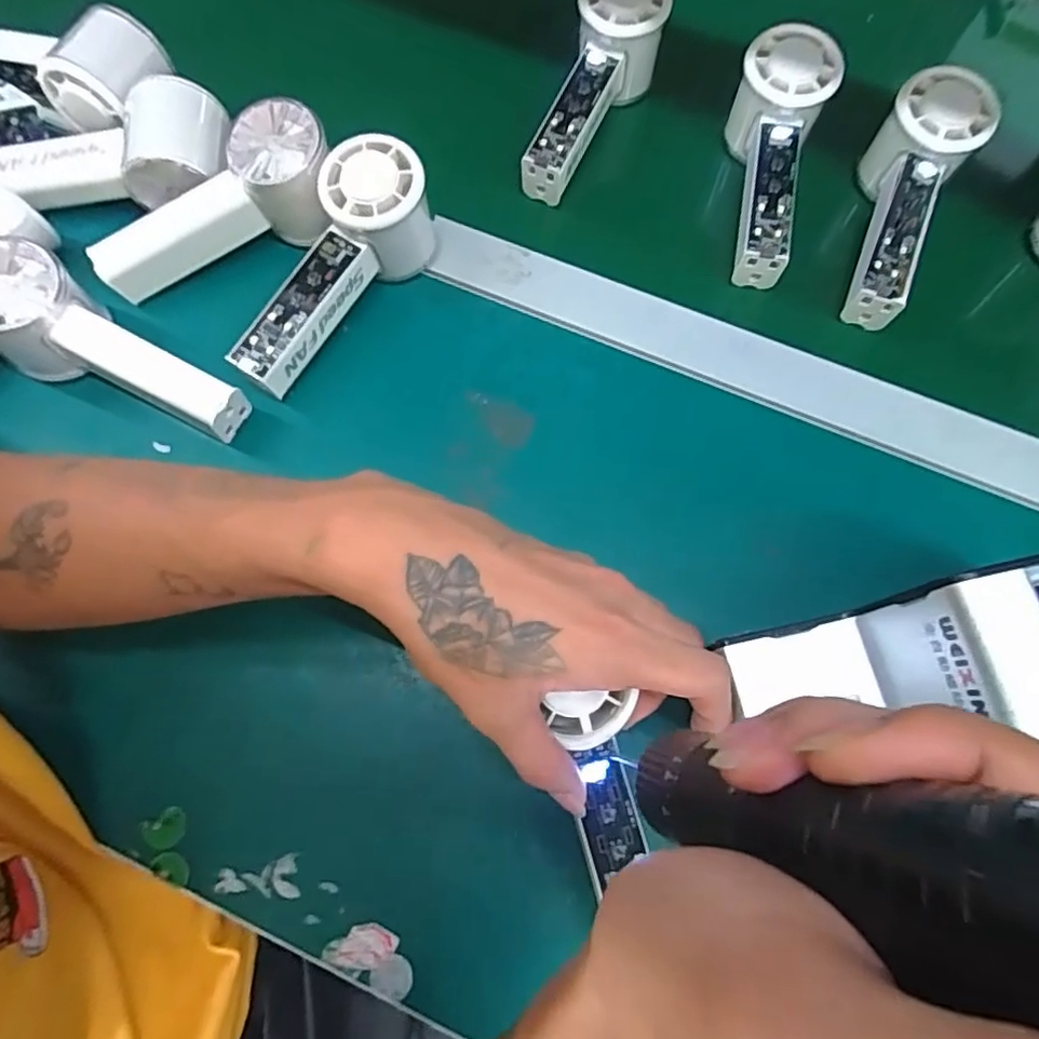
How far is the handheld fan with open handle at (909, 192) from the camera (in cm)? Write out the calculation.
Endpoints: (972, 71), (842, 322)
Real size: about 16.9 cm
Apparent size = sqrt((972 - 842)^2 + (322 - 71)^2) = 283 px
Focal length: about 650 px
Distance = focal length * real size / apparent size = 650 * 16.9 / 283 = 38.8 cm
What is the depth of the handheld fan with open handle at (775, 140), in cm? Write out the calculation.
Endpoints: (810, 25), (733, 285)
Real size: about 16.6 cm
Apparent size = sqrt((810 - 733)^2 + (285 - 25)^2) = 271 px
Distance = focal length * real size / apparent size = 650 * 16.6 / 271 = 39.8 cm
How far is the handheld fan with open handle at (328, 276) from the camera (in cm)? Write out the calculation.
Endpoints: (407, 143), (280, 400)
Real size: about 16.5 cm
Apparent size = sqrt((407 - 280)^2 + (400 - 143)^2) = 287 px
Distance = focal length * real size / apparent size = 650 * 16.5 / 287 = 37.4 cm
